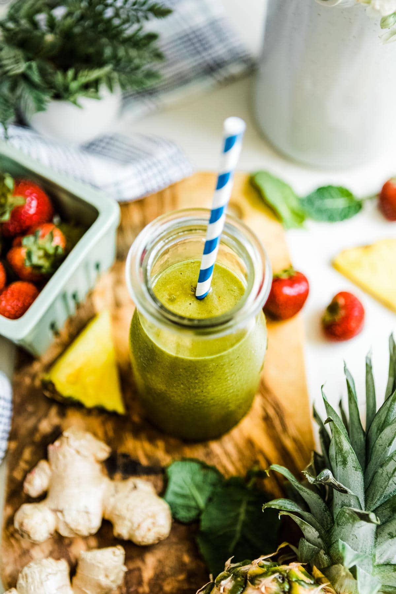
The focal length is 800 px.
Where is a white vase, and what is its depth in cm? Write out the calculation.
Pixel: (76, 118)
Edge pixels: (32, 127), (119, 107)
Span in pixels = √((119 − 32)² + (127 − 107)²) = 89 px
Actual span ≈ 5.7 cm
Depth = focal length × actual span ÷ span in pixels = 800 × 5.7 ÷ 89 = 51.2 cm
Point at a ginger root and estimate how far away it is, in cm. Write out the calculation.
Pixel: (88, 496)
Edge pixels: (25, 478), (170, 519)
Span in pixels = √((170 − 25)² + (519 − 478)²) = 151 px
Actual span ≈ 8.1 cm
Depth = focal length × actual span ÷ span in pixels = 800 × 8.1 ÷ 151 = 42.9 cm
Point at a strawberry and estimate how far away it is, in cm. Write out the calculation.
Pixel: (37, 252)
Edge pixels: (16, 274), (60, 229)
Span in pixels = √((60 − 16)² + (274 − 229)²) = 63 px
Actual span ≈ 3.5 cm
Depth = focal length × actual span ÷ span in pixels = 800 × 3.5 ÷ 63 = 44.4 cm
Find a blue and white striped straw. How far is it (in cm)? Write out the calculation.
Pixel: (220, 201)
Edge pixels: (200, 297), (238, 117)
Span in pixels = √((238 − 200)² + (297 − 117)²) = 184 px
Actual span ≈ 7.7 cm
Depth = focal length × actual span ÷ span in pixels = 800 × 7.7 ÷ 184 = 33.5 cm
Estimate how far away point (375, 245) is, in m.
0.505
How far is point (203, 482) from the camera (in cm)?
44.1
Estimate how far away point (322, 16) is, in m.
0.426
